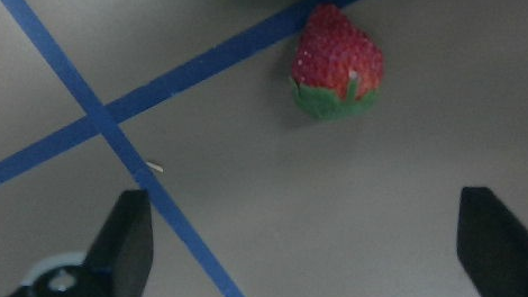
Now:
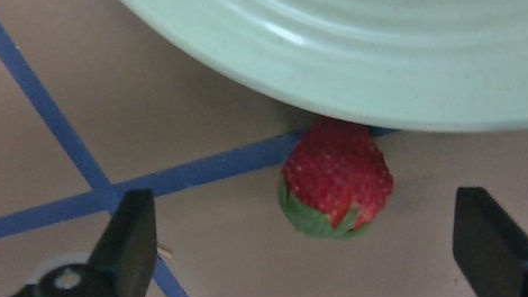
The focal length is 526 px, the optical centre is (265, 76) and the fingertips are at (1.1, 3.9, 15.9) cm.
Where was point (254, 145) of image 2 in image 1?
[245, 32]
